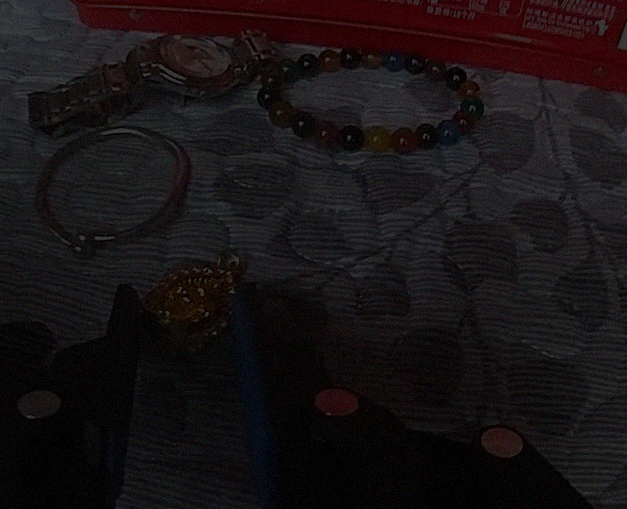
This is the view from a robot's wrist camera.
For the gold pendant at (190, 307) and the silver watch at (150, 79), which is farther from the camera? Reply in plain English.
the silver watch
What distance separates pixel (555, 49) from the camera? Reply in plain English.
Around 17.6 cm.
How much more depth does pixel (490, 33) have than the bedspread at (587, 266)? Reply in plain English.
Just about 3.0 cm.
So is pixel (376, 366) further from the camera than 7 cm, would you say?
yes
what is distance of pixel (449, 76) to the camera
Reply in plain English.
It's about 18.0 cm away.
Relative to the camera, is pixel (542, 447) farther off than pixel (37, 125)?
no
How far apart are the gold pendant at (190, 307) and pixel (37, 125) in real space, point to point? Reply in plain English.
Roughly 8.4 cm.
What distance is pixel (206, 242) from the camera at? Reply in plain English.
Its depth is about 14.4 cm.
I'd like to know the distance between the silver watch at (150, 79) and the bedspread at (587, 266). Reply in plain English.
The distance is about 14.5 cm.
